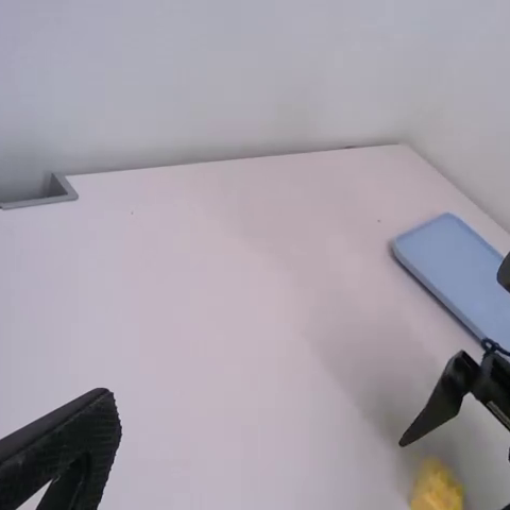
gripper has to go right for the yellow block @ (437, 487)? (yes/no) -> Yes
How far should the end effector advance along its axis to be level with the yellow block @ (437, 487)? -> About 13.7 centimetres
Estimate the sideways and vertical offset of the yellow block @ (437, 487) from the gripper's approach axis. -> Right 9.1 centimetres, then down 22.4 centimetres
